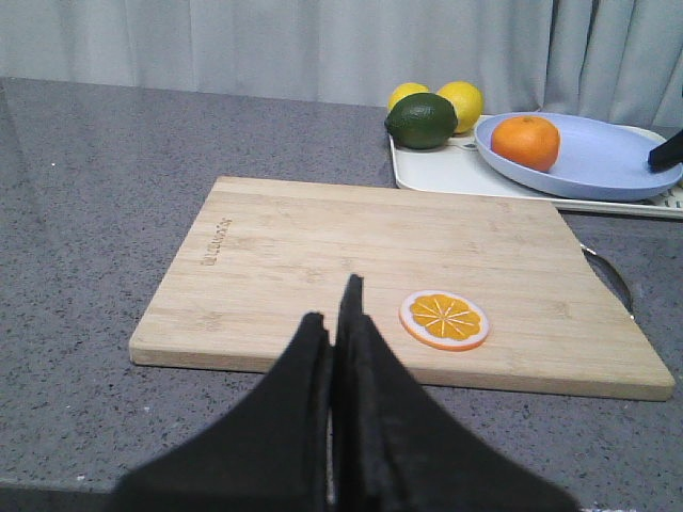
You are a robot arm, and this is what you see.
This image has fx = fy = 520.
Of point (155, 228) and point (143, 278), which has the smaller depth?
Point (143, 278)

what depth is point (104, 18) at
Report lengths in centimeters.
Approximately 74.0cm

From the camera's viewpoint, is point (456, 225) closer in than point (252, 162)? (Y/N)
Y

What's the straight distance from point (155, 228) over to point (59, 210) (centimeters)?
Approximately 9.2cm

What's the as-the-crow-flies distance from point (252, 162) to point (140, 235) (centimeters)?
Approximately 18.0cm

